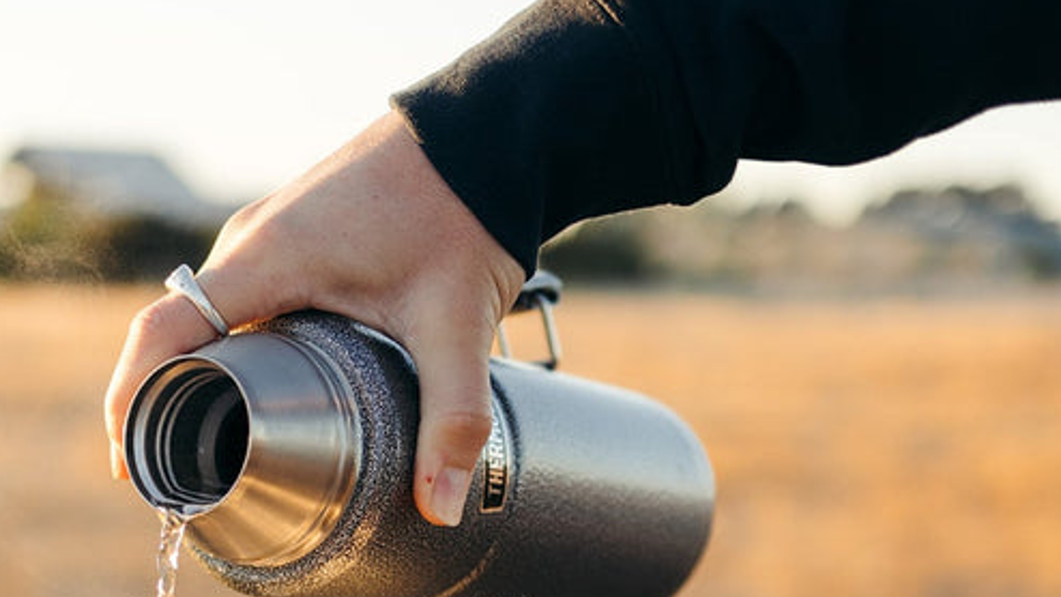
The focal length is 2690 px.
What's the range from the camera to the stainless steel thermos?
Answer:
92.5 centimeters
